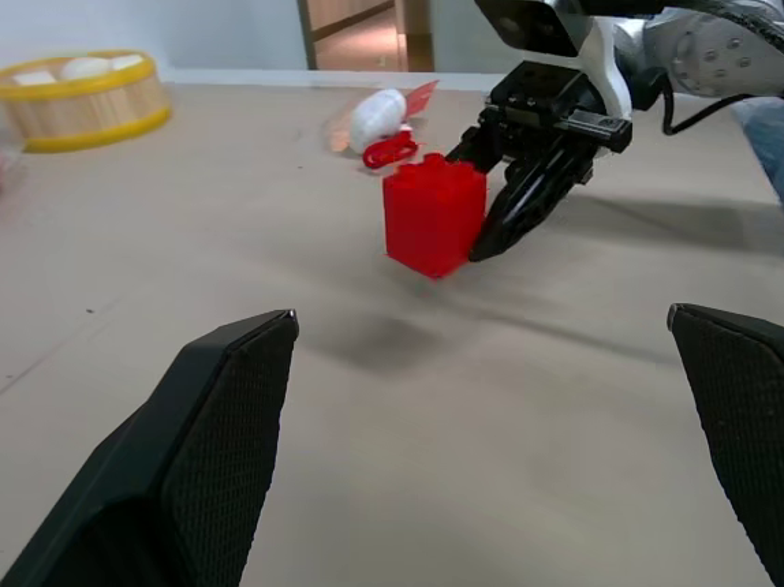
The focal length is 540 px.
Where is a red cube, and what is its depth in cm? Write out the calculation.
Location: (432, 198)
Edges: (435, 154), (435, 277)
Apparent size = 277 - 154 = 123 px
Real size ≈ 5.2 cm
Depth = focal length * real size / apparent size = 540 * 5.2 / 123 = 22.8 cm
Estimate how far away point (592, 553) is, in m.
0.17
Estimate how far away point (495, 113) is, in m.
0.27
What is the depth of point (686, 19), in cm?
26.9
